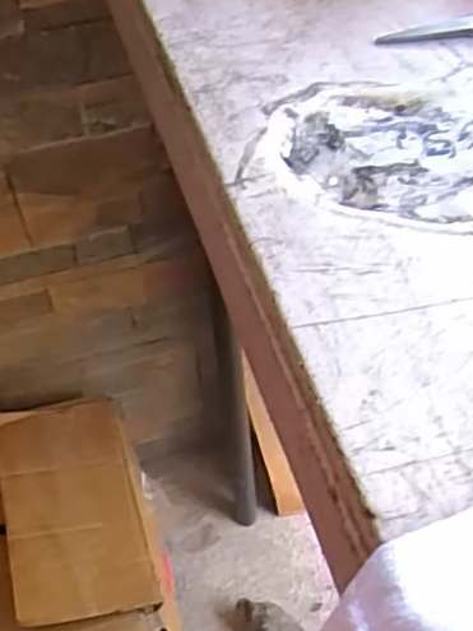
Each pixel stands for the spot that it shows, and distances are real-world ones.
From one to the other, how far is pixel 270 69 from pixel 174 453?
815mm

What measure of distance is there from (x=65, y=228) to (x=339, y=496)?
1.962 feet

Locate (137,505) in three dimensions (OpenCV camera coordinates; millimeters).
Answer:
(-104, 201, 784)

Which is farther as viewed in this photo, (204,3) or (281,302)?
(204,3)

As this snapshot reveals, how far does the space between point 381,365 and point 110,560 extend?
0.60 meters

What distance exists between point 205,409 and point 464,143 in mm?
766

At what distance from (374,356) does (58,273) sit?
614 millimetres

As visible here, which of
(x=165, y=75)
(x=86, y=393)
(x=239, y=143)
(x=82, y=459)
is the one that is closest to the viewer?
(x=239, y=143)

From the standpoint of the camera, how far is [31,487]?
2.544 feet

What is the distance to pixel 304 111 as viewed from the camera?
0.27 m

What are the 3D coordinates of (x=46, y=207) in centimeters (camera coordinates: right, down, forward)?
(-17.5, -9.8, 71.2)

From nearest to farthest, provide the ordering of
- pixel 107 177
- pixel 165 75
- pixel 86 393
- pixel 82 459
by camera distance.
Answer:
pixel 165 75 < pixel 107 177 < pixel 82 459 < pixel 86 393

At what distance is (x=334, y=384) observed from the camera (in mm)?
191

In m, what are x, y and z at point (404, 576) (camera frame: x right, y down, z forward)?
(0.036, 0.055, 0.155)

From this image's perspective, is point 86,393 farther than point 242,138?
Yes

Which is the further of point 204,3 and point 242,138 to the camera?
point 204,3

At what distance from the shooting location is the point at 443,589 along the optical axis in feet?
0.49

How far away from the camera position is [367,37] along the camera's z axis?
0.976 ft

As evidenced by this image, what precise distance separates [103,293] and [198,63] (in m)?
0.53

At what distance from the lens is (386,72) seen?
11.17 inches

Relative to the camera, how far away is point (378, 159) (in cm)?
25.8

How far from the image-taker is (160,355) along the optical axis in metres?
0.90

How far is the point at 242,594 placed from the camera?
0.91 metres
